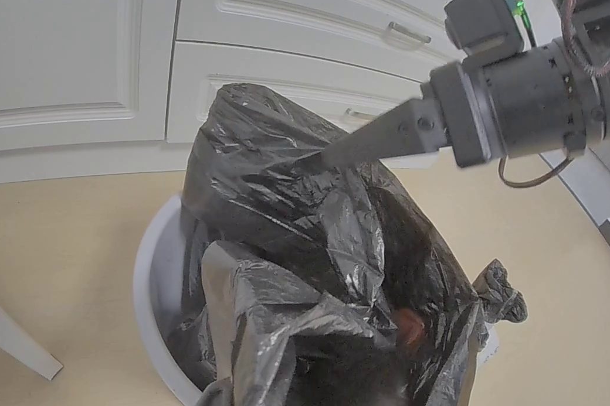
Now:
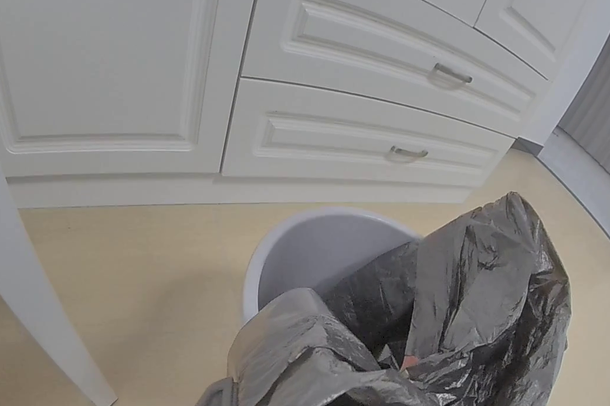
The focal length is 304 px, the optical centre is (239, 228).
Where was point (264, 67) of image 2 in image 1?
[200, 29]
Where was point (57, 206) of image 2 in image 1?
[7, 182]
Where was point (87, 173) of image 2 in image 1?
[31, 146]
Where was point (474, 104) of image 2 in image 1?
[435, 66]
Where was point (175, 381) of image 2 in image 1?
[118, 348]
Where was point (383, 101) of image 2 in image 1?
[333, 61]
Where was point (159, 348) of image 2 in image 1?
[103, 317]
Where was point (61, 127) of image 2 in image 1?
[0, 103]
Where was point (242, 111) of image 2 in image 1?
[181, 75]
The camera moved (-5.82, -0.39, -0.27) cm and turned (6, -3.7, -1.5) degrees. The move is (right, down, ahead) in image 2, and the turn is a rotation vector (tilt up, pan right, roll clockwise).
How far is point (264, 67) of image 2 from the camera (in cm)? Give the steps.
In image 1: (200, 29)
Lens distortion: too large to triangulate
Depth by eye ≈ 40.6 cm
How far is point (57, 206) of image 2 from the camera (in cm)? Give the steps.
In image 1: (7, 182)
Lens distortion: too large to triangulate
Depth by eye ≈ 51.5 cm
